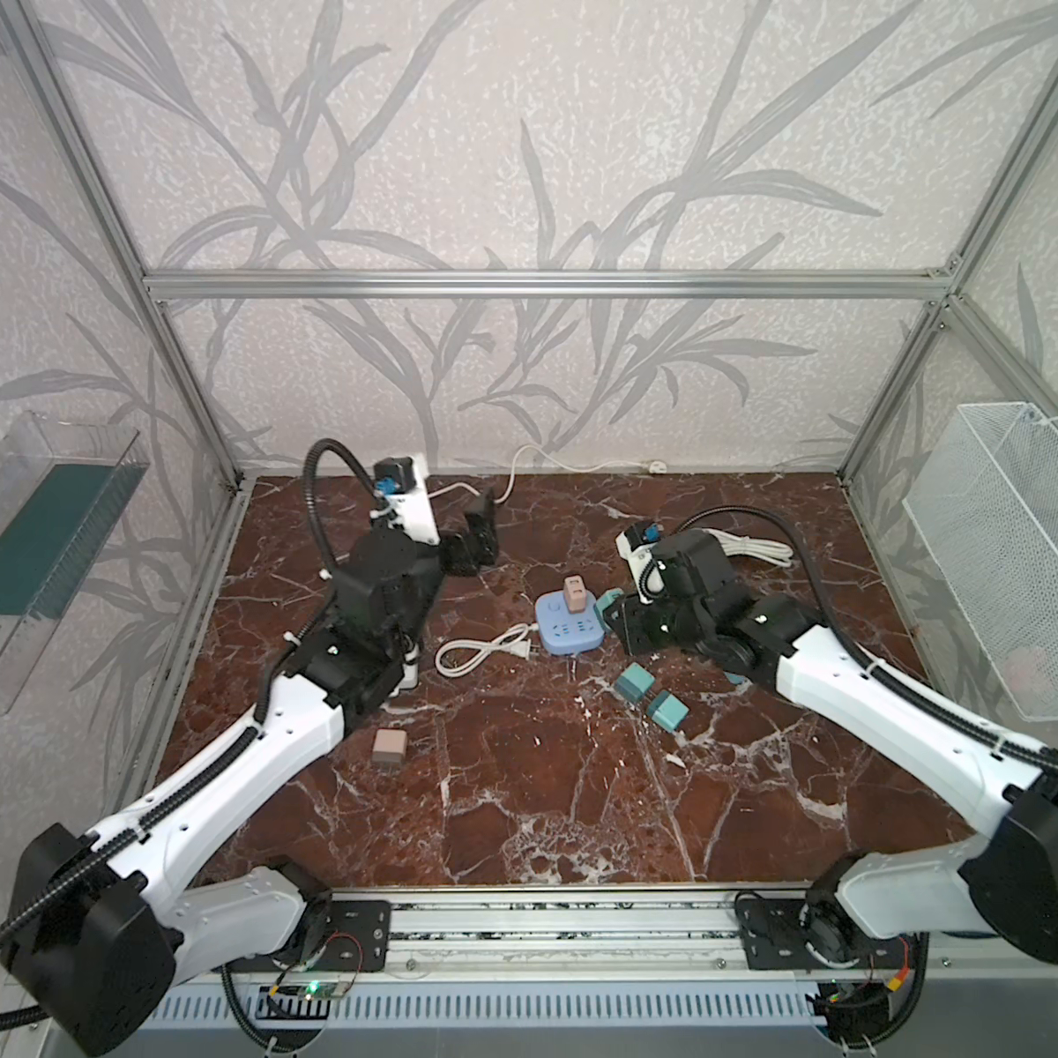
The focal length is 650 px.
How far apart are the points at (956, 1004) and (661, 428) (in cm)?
90.6
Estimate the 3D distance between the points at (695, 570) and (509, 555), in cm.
53.9
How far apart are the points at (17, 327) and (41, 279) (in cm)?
8.4
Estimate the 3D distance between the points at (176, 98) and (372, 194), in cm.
25.0
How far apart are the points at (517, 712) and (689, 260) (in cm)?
71.7
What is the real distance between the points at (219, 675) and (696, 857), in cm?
72.0
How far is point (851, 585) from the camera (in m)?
1.091
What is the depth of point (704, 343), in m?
1.084
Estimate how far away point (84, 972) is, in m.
0.395
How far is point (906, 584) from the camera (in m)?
1.126
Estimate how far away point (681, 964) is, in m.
0.748
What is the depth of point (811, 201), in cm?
90.2
